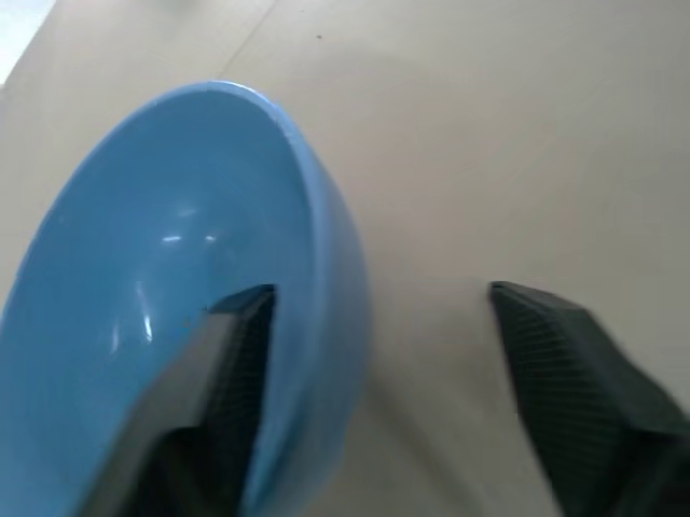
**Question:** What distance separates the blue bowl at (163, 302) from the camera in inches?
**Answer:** 6.7 in

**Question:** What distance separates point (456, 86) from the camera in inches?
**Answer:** 5.2 in

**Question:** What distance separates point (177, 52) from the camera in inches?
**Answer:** 9.9 in

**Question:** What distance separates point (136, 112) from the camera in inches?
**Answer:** 5.5 in

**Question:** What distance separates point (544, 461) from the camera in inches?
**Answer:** 2.9 in

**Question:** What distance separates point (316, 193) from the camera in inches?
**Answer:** 3.3 in

